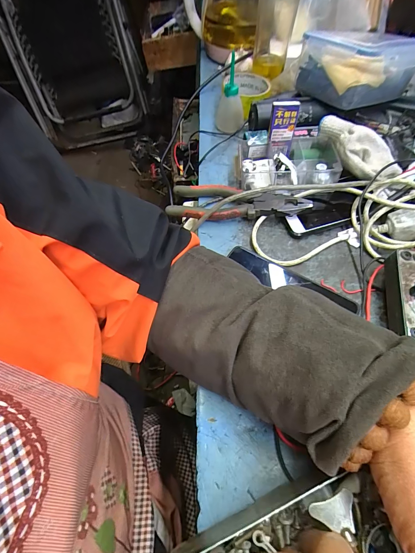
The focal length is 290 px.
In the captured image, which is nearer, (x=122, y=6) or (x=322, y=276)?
(x=322, y=276)

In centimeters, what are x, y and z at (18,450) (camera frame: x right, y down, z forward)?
(-9.9, 9.1, 15.0)

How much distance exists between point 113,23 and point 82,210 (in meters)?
1.434

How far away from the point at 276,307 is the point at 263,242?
184mm

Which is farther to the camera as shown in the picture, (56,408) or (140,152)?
(140,152)

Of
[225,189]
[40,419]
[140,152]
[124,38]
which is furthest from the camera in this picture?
[140,152]

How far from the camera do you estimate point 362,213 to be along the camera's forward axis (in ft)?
1.264

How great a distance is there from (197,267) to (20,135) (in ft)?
0.502

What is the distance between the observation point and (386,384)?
6.28 inches

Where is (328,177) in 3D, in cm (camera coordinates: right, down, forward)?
(16.8, -13.8, 39.9)

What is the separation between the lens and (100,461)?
10.29 inches

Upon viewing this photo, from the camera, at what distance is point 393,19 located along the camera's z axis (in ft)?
1.857

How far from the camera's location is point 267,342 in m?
0.207

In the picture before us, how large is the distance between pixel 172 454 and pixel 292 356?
333 mm

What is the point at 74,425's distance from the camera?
18.6 centimetres

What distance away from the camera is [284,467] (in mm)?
254

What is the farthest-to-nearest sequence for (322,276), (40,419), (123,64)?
1. (123,64)
2. (322,276)
3. (40,419)

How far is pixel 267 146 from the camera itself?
44.4 cm

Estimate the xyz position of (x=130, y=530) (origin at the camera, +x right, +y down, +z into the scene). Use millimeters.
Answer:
(-70, 232, 261)

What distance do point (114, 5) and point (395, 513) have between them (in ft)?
5.135

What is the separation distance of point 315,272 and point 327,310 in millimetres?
163

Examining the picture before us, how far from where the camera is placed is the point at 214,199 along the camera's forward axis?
1.372ft

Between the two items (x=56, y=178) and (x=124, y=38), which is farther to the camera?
(x=124, y=38)
